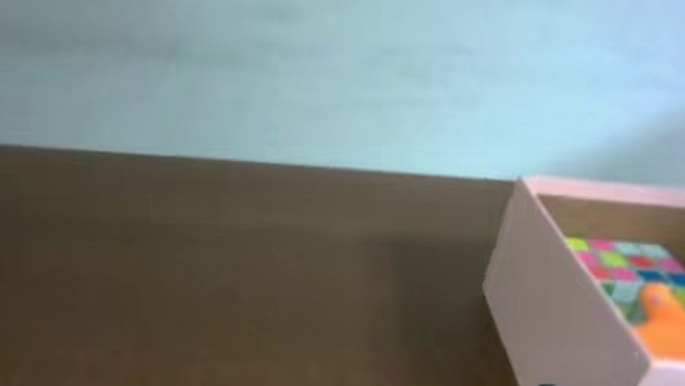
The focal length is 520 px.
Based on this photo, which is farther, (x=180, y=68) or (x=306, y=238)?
(x=180, y=68)

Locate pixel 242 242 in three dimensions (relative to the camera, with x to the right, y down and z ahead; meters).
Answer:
(-0.090, 0.044, 0.459)

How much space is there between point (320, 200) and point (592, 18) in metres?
0.326

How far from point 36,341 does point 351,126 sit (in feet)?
1.291

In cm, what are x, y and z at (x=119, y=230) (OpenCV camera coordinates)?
(-20.1, 3.4, 45.1)

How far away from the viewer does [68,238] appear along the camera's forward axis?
43.0cm

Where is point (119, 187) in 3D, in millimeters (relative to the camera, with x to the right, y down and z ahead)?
(-232, -6, 523)

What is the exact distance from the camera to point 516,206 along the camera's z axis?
1.257 ft

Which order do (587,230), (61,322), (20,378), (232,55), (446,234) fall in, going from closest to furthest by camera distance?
(20,378) → (61,322) → (587,230) → (446,234) → (232,55)

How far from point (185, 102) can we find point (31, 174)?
0.184 meters

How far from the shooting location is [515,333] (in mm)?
361

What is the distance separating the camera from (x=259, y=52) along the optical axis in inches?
21.99

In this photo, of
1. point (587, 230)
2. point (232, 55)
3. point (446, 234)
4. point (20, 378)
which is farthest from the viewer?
point (232, 55)

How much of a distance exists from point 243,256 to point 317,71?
0.769ft

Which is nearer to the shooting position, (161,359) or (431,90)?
(161,359)

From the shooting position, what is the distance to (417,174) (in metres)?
0.633

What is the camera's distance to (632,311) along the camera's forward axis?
36.9 cm

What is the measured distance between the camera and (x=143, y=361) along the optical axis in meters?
0.318

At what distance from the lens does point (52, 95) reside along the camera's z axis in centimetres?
56.4

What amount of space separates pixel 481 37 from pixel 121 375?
46.8 cm

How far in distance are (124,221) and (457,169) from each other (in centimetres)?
37.8

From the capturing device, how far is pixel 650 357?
227mm

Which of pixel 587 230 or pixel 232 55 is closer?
pixel 587 230
